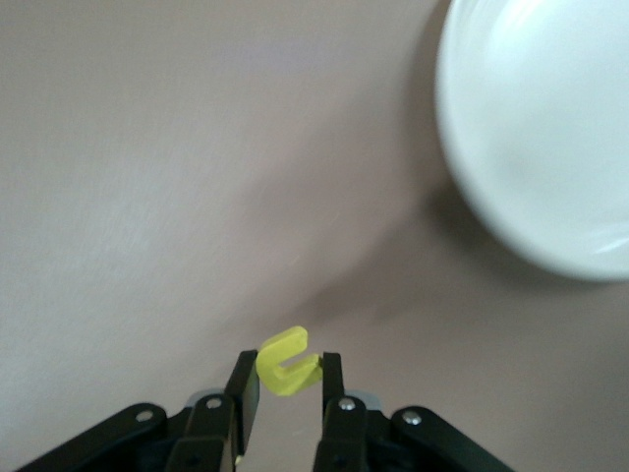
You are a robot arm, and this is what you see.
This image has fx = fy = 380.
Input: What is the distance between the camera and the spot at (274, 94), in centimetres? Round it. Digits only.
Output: 20
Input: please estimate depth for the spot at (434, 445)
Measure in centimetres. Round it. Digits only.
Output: 10
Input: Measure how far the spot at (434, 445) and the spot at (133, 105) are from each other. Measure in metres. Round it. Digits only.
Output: 0.20
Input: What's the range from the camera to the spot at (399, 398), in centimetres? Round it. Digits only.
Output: 22
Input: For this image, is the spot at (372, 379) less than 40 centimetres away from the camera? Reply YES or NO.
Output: YES
